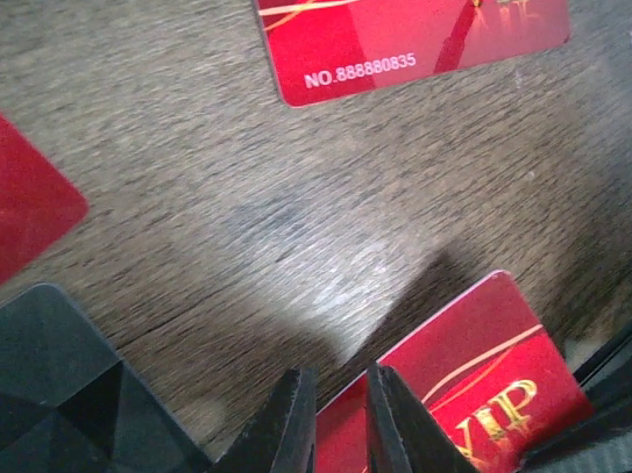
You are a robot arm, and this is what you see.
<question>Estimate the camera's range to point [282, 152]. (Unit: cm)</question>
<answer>9.0 centimetres</answer>
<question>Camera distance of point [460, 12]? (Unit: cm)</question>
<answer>10.2 centimetres</answer>
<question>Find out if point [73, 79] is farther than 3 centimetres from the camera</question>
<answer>yes</answer>
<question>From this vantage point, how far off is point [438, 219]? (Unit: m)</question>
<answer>0.108 metres</answer>
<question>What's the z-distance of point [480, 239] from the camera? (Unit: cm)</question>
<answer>11.4 centimetres</answer>
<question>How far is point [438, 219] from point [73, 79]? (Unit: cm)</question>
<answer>7.9 centimetres</answer>
